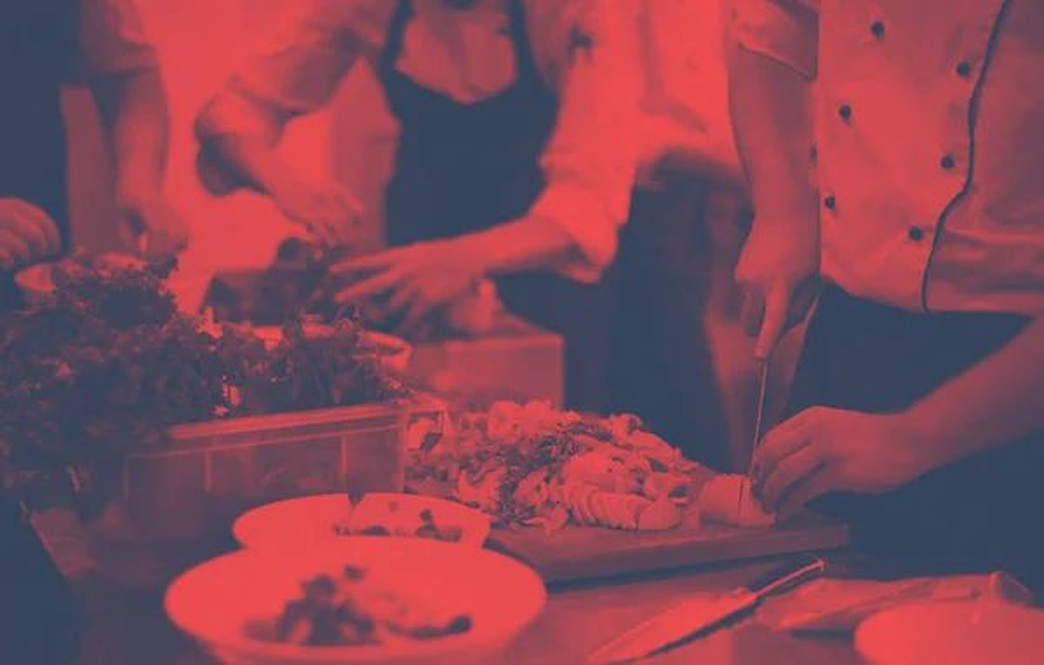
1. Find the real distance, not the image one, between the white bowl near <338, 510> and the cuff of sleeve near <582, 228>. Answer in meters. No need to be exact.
about 0.9 m
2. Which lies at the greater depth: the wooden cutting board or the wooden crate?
the wooden crate
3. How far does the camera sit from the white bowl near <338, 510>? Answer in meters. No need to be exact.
about 1.6 m
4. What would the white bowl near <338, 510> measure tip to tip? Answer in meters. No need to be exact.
about 0.2 m
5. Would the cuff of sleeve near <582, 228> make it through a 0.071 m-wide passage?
no
